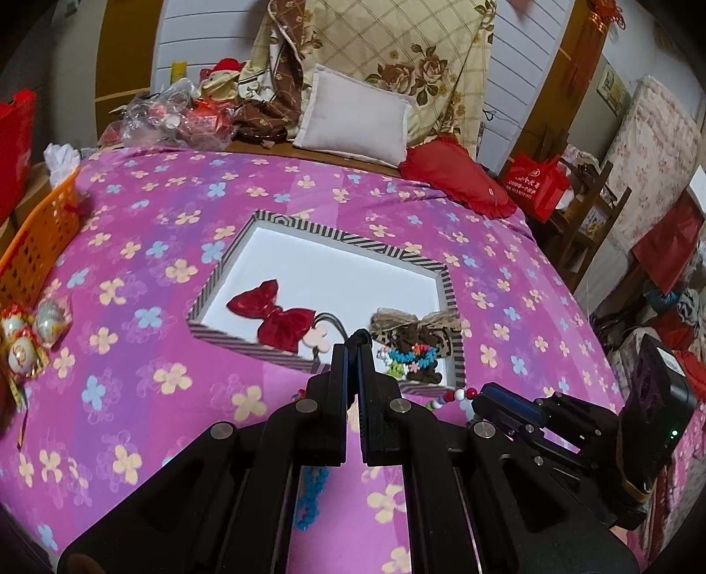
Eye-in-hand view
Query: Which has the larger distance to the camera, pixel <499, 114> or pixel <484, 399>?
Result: Pixel <499, 114>.
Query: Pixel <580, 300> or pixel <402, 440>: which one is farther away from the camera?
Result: Pixel <580, 300>.
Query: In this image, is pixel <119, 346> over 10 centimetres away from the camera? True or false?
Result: True.
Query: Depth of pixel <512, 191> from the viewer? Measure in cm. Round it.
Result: 117 centimetres.
